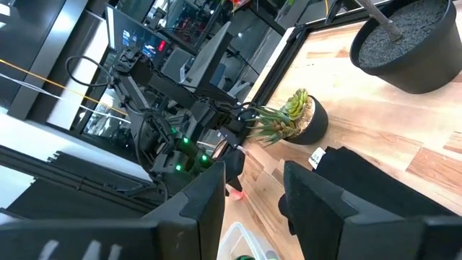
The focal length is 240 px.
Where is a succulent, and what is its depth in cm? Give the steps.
Pixel: (292, 108)
Endpoints: (287, 115), (308, 94)
Size in pixels = sqrt((308 - 287)^2 + (115 - 94)^2) = 30 px
Actual size ≈ 5.6 cm
Depth = focal length * actual size / size in pixels = 240 * 5.6 / 30 = 44.8 cm
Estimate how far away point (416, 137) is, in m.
0.313
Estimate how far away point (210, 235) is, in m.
0.073
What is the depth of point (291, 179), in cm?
9.2
